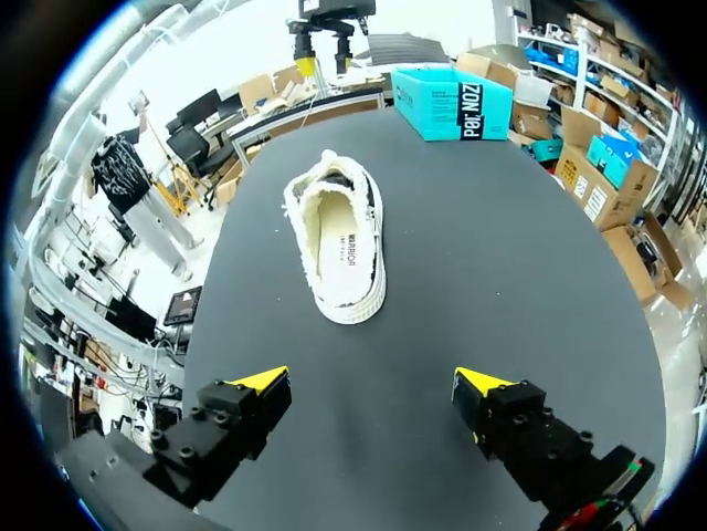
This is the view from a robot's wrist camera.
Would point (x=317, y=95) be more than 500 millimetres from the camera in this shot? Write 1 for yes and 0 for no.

1

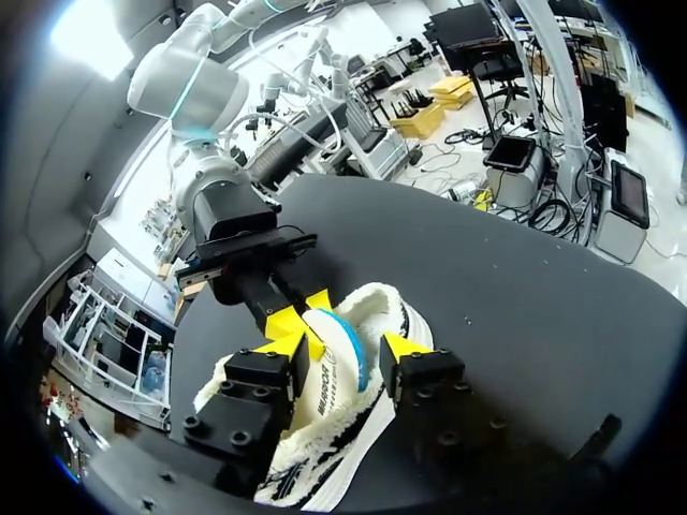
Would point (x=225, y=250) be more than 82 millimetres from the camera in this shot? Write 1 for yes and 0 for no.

1

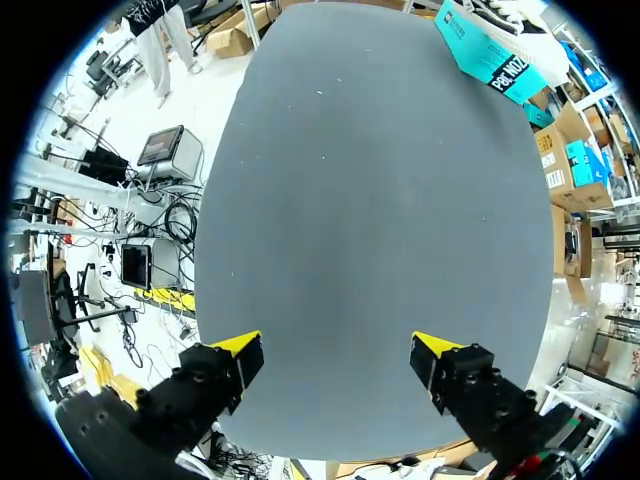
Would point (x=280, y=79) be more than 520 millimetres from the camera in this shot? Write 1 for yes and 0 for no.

0

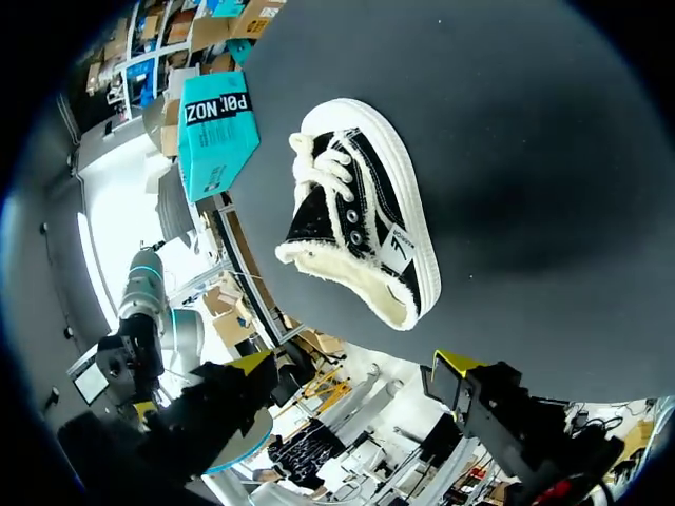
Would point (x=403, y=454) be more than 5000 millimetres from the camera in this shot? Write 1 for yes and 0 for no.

0

